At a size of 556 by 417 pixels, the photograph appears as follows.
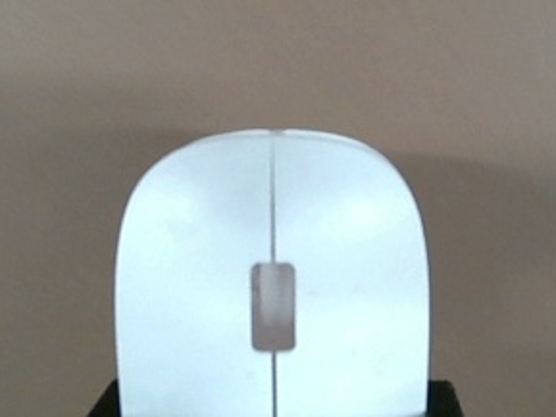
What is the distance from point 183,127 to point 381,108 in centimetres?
5.2

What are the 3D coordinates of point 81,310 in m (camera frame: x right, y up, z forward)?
(-0.052, -0.027, 0.205)

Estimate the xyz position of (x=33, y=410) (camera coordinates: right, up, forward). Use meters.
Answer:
(-0.066, -0.055, 0.210)

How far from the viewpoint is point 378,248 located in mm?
138

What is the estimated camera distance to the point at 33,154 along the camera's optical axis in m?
0.20

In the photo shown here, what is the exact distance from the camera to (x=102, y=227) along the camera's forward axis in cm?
20.1

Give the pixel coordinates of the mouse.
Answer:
[274,271]

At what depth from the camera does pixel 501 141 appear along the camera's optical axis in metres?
0.19

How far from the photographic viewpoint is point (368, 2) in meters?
0.19

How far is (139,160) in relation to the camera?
0.648 ft

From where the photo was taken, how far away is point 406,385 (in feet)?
0.47

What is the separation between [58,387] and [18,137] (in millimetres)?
68

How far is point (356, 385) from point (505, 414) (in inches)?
3.12

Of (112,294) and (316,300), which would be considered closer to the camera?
(316,300)

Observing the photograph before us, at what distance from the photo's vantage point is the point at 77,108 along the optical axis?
196 mm

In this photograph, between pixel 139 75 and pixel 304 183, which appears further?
pixel 139 75

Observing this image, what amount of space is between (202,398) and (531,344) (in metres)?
0.10
